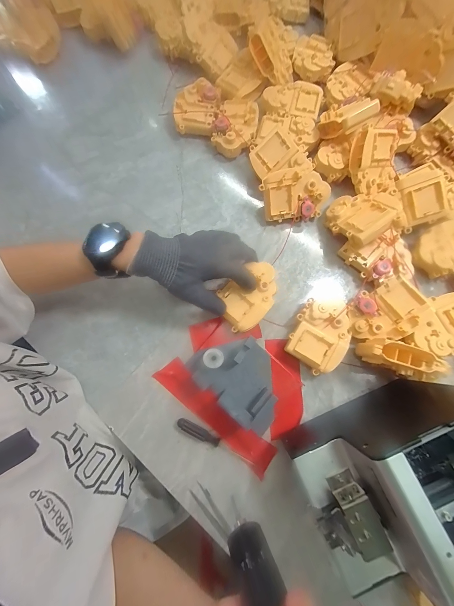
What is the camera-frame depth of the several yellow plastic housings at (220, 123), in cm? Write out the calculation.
Edges: (175, 98), (255, 136)
Actual size across the line of sight ≈ 15.3 cm
Size in the image = sqrt((255 - 175)^2 + (136 - 98)^2) = 89 px
Focal length ≈ 240 px
Distance from the camera = focal length * actual size / size in the image = 240 * 15.3 / 89 = 41.3 cm
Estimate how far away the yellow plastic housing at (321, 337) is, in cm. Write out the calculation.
Edges: (317, 300), (317, 375)
Actual size across the line of sight ≈ 10.3 cm
Size in the image = 375 - 300 = 75 px
Distance from the camera = focal length * actual size / size in the image = 240 * 10.3 / 75 = 33.0 cm
